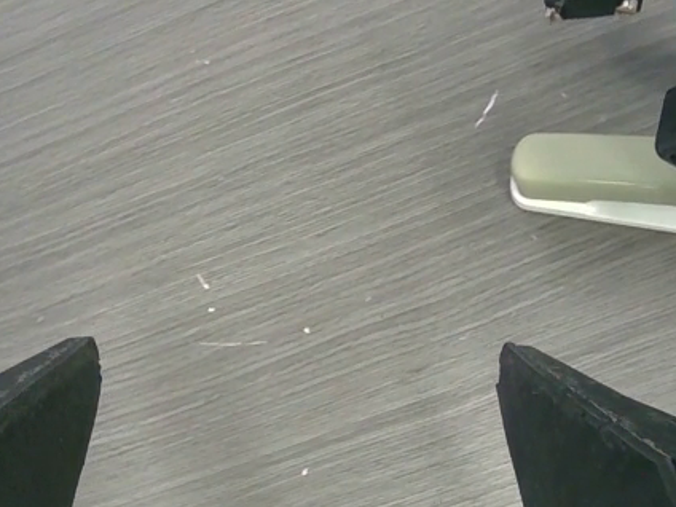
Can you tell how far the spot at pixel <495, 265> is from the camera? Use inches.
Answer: 14.3 inches
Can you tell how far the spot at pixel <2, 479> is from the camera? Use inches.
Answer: 3.9 inches
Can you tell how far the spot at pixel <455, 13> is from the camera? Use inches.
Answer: 16.4 inches
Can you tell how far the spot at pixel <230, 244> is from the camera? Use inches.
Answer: 15.4 inches
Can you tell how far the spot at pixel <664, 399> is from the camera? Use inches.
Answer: 12.9 inches
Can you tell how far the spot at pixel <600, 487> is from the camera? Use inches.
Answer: 3.9 inches
